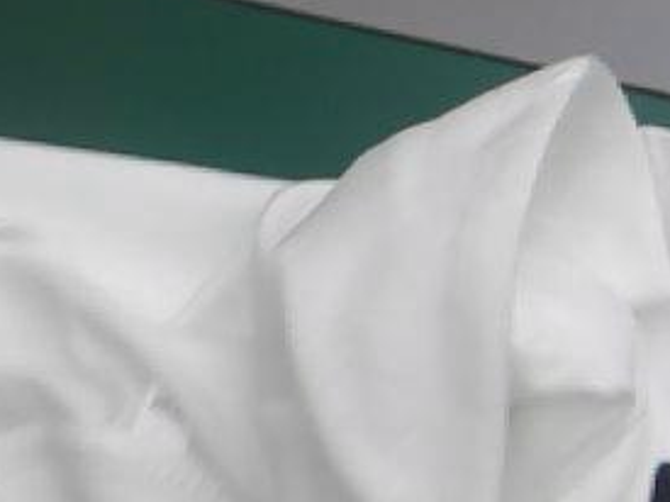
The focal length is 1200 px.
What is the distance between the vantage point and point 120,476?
316mm

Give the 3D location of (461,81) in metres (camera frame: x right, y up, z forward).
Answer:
(0.038, 0.051, 0.359)

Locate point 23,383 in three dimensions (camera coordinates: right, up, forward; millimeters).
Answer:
(-86, -37, 332)

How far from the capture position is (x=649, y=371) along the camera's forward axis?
1.007ft

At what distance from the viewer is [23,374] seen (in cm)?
33.4

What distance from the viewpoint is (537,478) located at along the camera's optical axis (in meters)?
0.300

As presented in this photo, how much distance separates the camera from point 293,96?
0.367 metres

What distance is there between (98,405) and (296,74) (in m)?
0.119

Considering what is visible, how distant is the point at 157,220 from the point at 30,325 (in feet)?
0.155

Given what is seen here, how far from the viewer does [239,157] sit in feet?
1.183

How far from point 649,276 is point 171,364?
0.420 ft

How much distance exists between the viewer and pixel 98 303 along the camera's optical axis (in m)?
0.337

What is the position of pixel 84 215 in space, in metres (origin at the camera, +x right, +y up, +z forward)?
(-0.075, 0.011, 0.357)

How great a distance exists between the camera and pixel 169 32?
0.389 m

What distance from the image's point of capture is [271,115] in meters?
0.366

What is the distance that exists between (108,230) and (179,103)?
49mm
